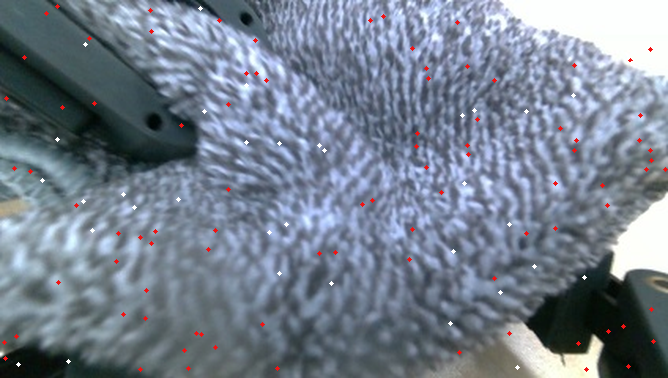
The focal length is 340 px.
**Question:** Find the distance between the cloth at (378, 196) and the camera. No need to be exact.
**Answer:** 61 mm

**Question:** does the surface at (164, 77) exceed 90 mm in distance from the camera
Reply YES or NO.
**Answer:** NO

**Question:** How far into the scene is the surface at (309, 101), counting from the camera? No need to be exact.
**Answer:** 64 mm

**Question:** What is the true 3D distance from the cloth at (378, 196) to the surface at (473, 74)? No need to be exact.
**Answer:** 33 mm

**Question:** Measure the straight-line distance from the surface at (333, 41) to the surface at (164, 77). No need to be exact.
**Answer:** 37 mm

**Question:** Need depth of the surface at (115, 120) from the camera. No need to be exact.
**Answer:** 55 mm

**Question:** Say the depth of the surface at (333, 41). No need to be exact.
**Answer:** 77 mm

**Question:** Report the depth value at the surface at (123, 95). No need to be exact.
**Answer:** 55 mm

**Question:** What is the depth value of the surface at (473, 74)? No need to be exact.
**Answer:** 69 mm

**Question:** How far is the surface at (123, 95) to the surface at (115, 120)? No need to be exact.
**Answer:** 4 mm

